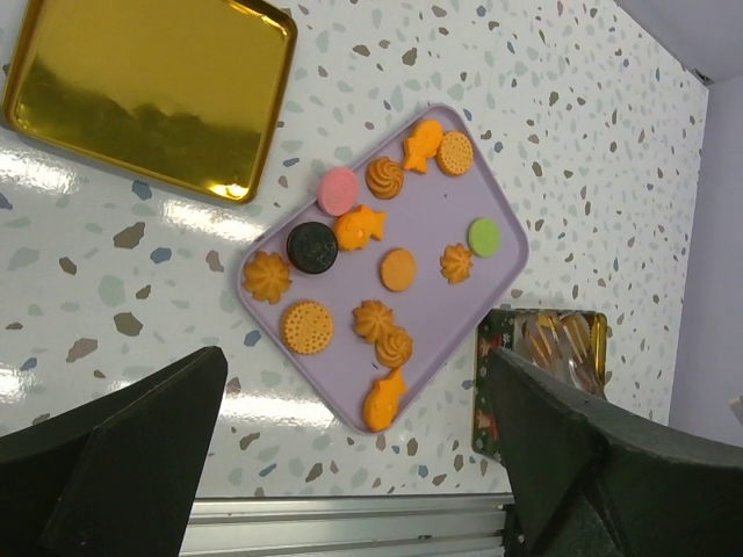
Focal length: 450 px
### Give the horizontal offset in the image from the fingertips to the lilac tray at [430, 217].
2.5 inches to the right

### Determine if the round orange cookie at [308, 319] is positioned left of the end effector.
Yes

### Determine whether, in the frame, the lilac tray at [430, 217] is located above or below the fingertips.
Above

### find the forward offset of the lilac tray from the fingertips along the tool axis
11.4 inches

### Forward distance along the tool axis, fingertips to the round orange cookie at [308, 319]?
6.3 inches

